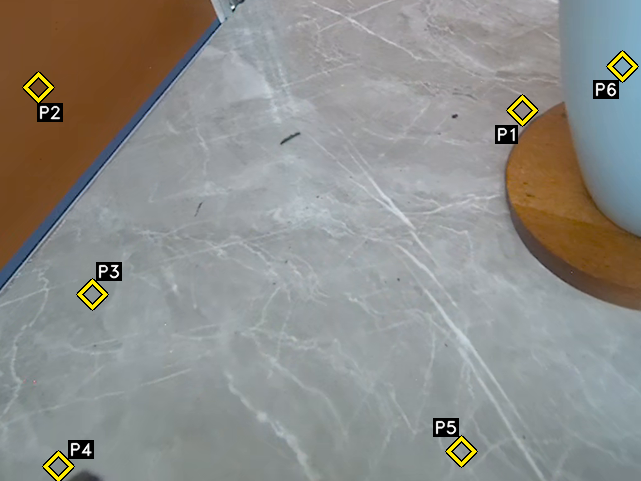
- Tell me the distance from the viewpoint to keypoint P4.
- About 0.213 m.
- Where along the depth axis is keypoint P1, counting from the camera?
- About 0.265 m.
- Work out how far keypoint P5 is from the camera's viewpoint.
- About 0.172 m.
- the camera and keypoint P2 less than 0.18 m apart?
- No.
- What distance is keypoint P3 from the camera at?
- About 0.266 m.
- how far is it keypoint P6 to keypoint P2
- About 0.323 m.
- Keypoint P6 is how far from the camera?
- About 0.137 m.
